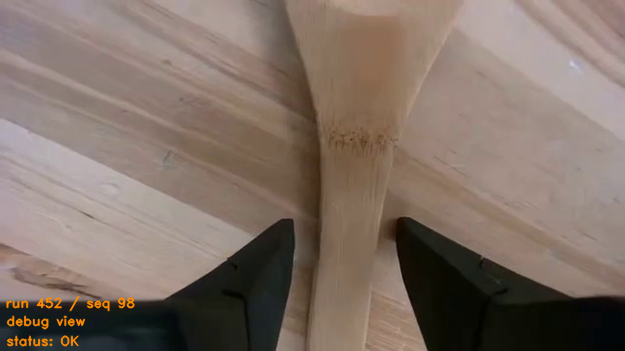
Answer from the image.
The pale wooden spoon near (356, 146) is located 4cm from the end effector's fingertips.
